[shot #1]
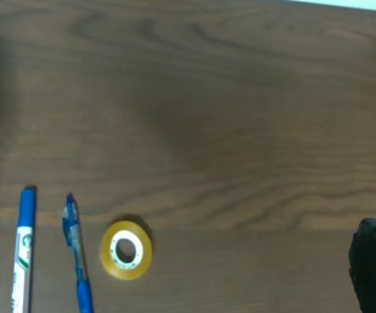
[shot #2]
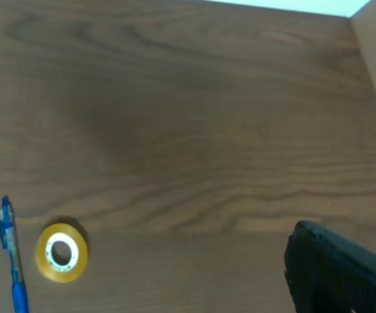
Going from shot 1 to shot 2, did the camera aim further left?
no

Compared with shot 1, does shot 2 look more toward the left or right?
right

